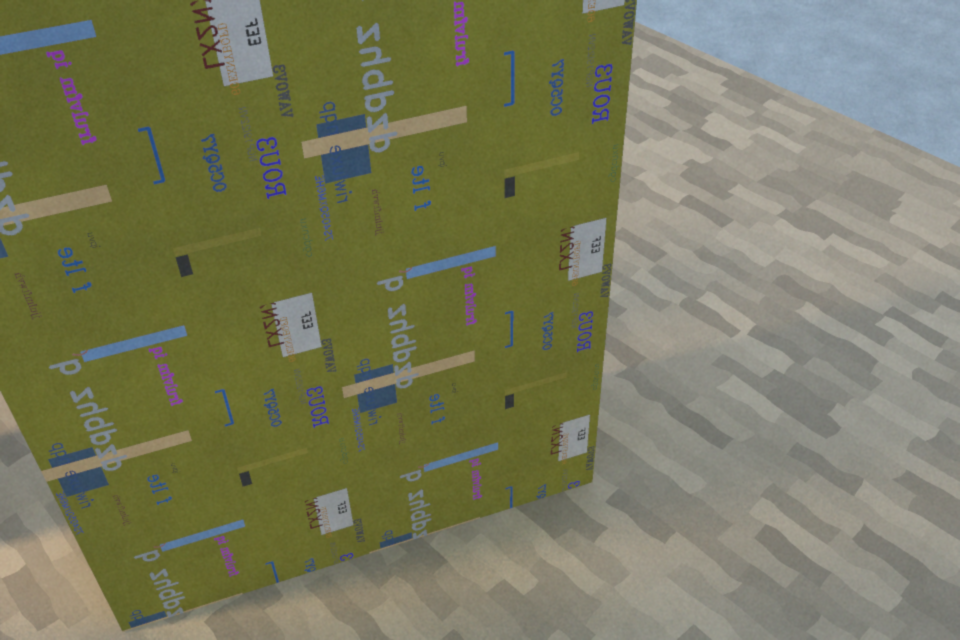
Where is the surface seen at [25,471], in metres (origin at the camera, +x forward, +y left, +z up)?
(0.475, 0.206, -0.069)

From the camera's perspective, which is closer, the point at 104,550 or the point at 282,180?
the point at 282,180

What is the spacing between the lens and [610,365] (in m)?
0.515

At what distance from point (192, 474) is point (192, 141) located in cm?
13.6

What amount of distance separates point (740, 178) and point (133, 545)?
405 mm

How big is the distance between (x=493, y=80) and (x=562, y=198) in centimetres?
5.5

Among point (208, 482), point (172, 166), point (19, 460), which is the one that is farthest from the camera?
point (19, 460)

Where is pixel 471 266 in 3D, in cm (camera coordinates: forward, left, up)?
(35.0, 0.3, 1.8)

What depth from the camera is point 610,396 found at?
1.642 feet

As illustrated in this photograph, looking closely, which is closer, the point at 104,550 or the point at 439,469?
the point at 104,550

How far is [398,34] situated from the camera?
28.3cm

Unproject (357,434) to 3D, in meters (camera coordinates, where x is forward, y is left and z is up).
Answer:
(0.386, 0.045, -0.042)

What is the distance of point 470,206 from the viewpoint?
33.2cm

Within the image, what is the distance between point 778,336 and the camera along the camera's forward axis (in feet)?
1.729

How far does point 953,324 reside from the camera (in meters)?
0.531

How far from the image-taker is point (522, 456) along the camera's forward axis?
432 mm

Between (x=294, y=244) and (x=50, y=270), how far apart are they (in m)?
0.069

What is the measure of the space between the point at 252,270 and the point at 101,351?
52mm

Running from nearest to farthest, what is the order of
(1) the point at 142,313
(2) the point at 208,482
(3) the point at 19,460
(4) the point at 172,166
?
1. (4) the point at 172,166
2. (1) the point at 142,313
3. (2) the point at 208,482
4. (3) the point at 19,460

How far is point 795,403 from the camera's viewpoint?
495 millimetres

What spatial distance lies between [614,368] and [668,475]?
6.8 centimetres

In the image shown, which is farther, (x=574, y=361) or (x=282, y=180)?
(x=574, y=361)

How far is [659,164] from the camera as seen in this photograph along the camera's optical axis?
633 mm
